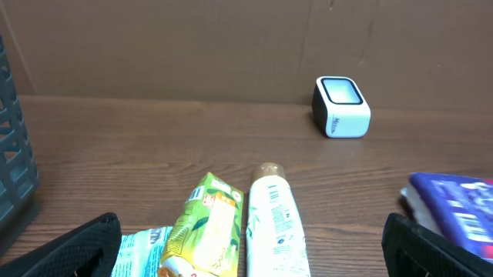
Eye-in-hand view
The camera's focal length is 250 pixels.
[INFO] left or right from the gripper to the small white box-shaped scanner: right
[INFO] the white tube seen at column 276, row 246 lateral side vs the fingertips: right
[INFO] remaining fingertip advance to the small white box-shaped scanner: 38.8 centimeters
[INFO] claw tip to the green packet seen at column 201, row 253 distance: 15.0 centimeters
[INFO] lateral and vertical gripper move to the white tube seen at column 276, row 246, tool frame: 2.8 centimeters to the right / 12.4 centimeters down
